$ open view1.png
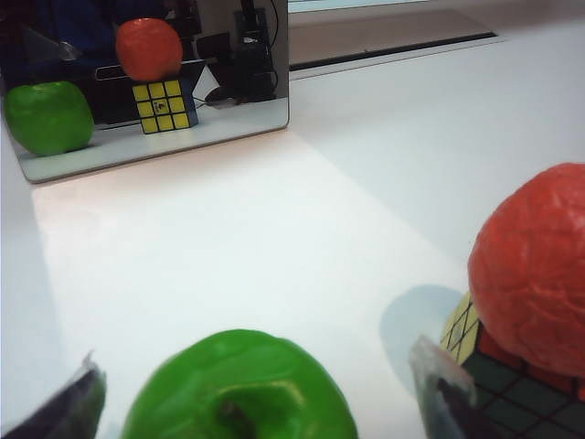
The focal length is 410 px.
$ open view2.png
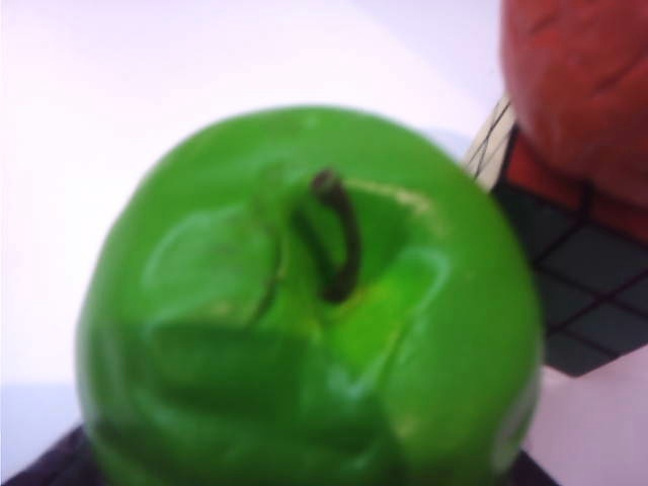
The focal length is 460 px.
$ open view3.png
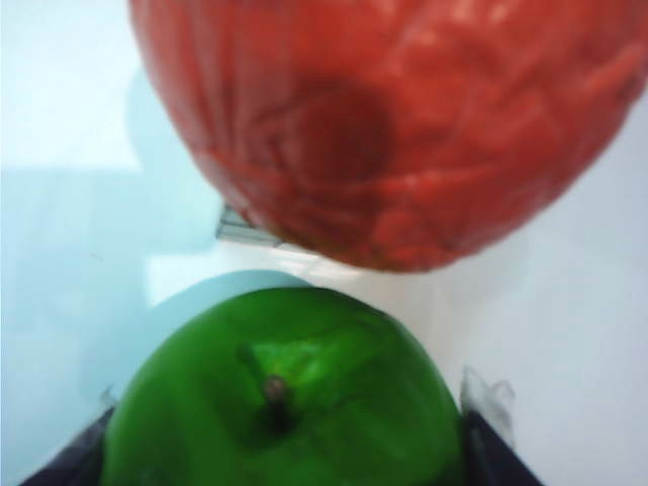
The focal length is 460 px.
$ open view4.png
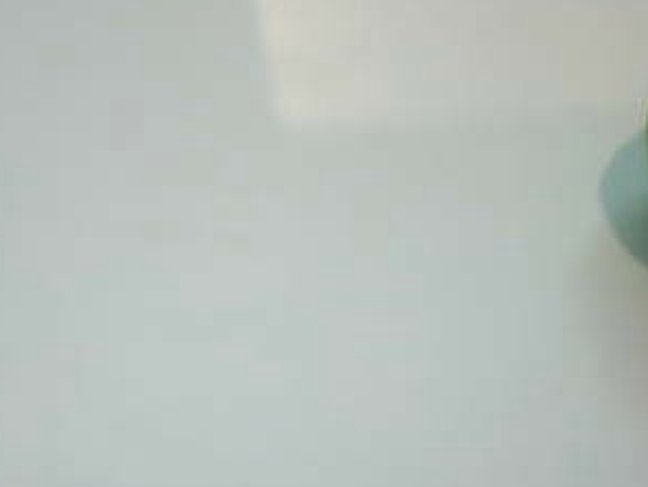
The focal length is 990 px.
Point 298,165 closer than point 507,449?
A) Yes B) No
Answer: B
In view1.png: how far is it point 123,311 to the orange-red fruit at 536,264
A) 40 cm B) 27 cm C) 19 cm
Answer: C
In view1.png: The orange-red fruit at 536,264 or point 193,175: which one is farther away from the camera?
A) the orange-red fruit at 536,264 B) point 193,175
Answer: B
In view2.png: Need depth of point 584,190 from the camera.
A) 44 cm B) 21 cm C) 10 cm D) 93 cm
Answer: C
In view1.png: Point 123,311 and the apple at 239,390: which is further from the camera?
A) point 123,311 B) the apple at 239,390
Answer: A
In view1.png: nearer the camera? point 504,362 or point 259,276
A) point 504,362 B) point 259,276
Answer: A
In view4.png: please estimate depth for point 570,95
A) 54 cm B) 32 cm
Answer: B
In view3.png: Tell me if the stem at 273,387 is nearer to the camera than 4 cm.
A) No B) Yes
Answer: A
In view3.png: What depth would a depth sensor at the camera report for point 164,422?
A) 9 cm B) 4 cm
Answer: A
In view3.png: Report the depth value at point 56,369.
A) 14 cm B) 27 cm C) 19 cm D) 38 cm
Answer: A
